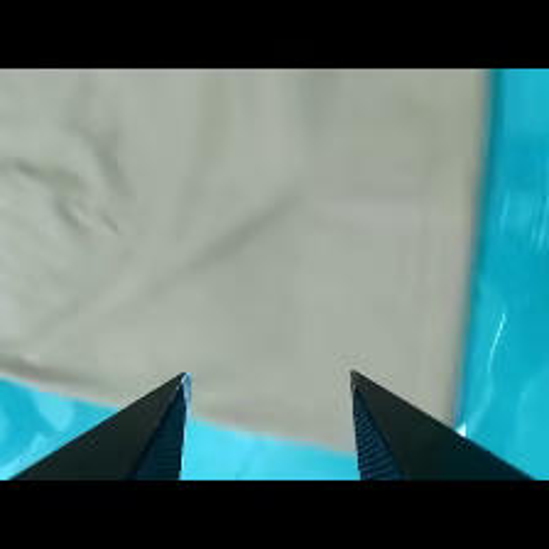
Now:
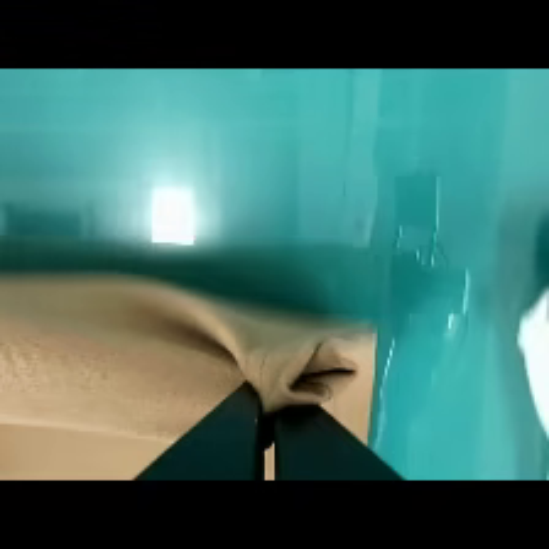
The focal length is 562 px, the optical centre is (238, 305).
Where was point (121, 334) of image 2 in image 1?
out of view
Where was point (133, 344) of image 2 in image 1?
out of view
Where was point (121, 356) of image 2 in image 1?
out of view
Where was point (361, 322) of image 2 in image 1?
out of view
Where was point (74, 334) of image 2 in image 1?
out of view
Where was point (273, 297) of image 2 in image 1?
out of view
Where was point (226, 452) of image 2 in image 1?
on the gripper
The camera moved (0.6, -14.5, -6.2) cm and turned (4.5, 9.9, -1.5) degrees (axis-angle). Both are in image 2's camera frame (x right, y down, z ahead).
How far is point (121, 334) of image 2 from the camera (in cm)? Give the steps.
Same point in image 1: out of view, so can't triangulate
Depth: about 23.0 cm
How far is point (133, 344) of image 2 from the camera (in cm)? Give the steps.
Same point in image 1: out of view, so can't triangulate
Depth: about 22.9 cm
